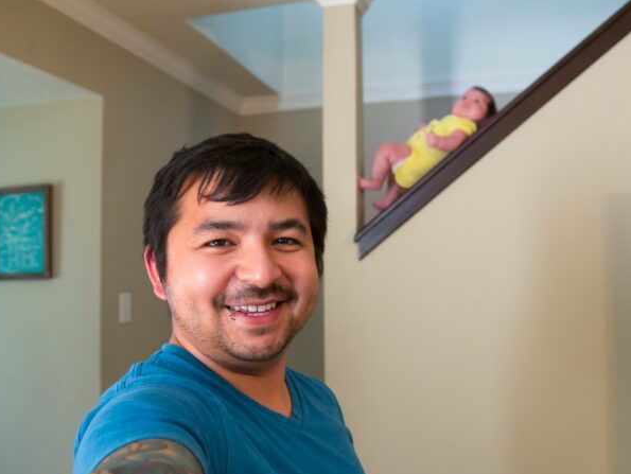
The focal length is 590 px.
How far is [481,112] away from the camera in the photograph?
81.4 inches

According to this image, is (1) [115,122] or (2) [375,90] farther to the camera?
(2) [375,90]

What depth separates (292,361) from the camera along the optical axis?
139 inches

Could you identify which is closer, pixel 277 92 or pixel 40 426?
pixel 40 426

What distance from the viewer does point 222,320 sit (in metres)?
0.76

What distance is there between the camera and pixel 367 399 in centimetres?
209

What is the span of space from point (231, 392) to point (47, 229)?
6.15 ft

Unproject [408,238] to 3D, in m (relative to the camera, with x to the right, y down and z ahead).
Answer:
(0.32, 0.00, 2.08)

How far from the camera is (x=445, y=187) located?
6.71ft

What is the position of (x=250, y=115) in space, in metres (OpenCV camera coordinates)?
(-0.41, -0.77, 3.74)

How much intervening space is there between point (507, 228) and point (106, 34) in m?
1.74

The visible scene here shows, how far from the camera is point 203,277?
29.4 inches

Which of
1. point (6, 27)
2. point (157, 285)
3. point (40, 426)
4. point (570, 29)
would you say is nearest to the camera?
point (157, 285)

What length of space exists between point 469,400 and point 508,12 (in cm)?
226

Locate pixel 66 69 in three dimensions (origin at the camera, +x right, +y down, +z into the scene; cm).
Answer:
(-92, -62, 217)

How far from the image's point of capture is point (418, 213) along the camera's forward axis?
2.07 m

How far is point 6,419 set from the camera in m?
2.38

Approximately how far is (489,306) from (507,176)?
44 cm

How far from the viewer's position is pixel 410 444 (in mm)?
2047

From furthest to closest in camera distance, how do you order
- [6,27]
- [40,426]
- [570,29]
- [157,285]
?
1. [570,29]
2. [40,426]
3. [6,27]
4. [157,285]

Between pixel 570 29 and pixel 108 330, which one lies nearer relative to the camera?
pixel 108 330

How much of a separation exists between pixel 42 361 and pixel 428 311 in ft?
5.09

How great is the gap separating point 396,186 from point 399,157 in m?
0.10
